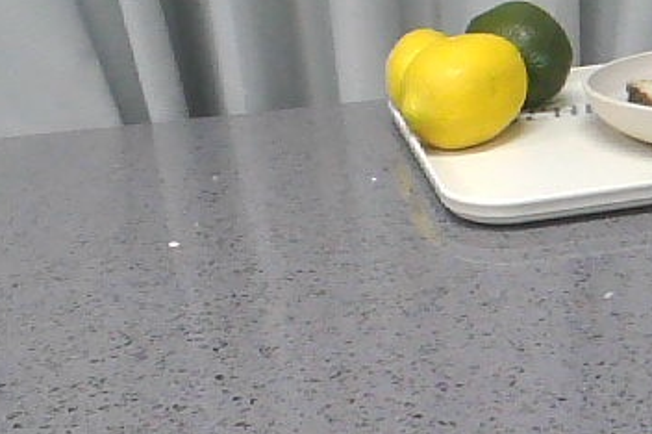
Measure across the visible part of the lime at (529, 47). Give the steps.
Real span ≈ 6.9 cm
Endpoints: (498, 6), (560, 89)
Span in pixels = sqrt((560 - 498)^2 + (89 - 6)^2) = 104 px
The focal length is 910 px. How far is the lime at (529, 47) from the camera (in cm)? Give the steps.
Depth = focal length * real span / span in pixels = 910 * 6.9 / 104 = 60.4 cm
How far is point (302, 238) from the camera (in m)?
0.432
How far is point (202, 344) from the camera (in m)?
0.338
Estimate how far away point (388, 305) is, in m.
0.355
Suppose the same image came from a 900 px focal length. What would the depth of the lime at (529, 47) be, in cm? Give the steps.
Depth = focal length * real span / span in pixels = 900 * 6.9 / 104 = 59.7 cm
